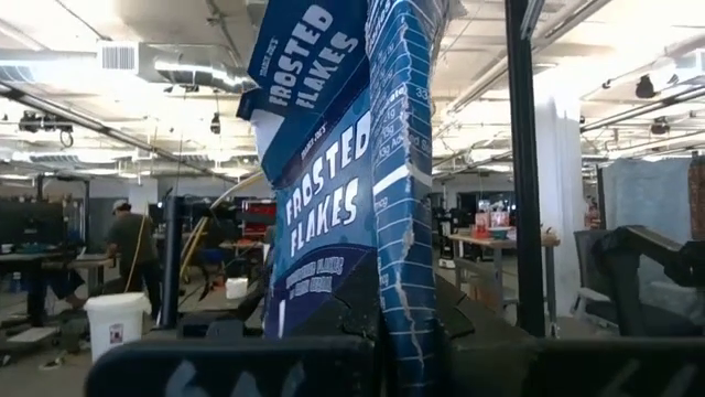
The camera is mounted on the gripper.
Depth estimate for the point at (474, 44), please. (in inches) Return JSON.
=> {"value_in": 142.3}
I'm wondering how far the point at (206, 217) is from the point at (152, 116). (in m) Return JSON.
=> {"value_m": 4.136}
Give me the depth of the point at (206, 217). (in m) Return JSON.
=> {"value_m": 1.137}
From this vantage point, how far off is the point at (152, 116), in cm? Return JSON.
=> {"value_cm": 450.8}
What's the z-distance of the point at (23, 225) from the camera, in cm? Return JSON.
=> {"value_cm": 336.3}
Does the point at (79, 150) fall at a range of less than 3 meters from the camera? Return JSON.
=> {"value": false}
